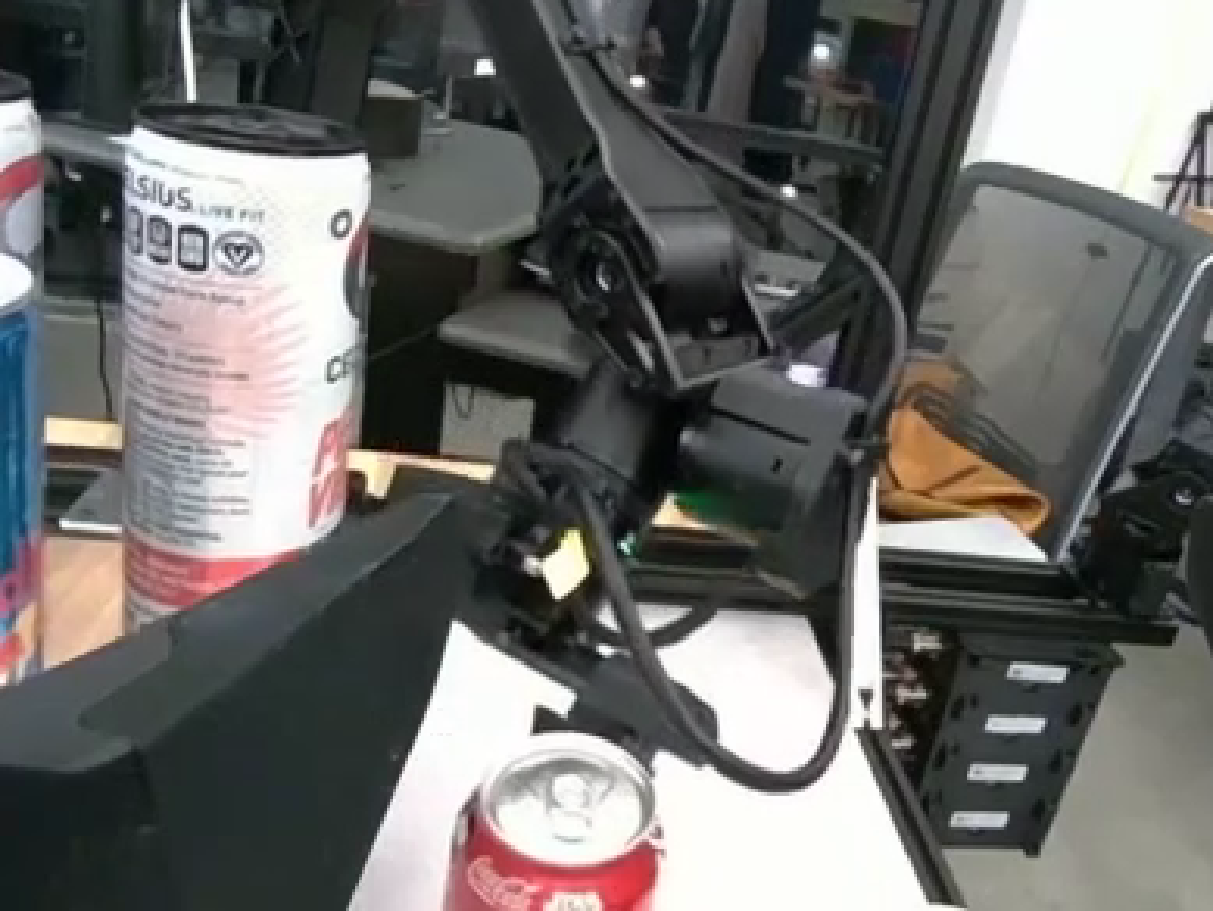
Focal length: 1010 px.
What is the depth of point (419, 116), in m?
1.119
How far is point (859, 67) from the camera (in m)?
3.861
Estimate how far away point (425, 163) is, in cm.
108.9
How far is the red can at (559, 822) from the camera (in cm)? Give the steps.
Real span ≈ 4.3 cm
Edges: (459, 822), (656, 822)
Apparent span = 656 - 459 = 197 px
Depth = focal length · real span / apparent span = 1010 · 4.3 / 197 = 22.0 cm
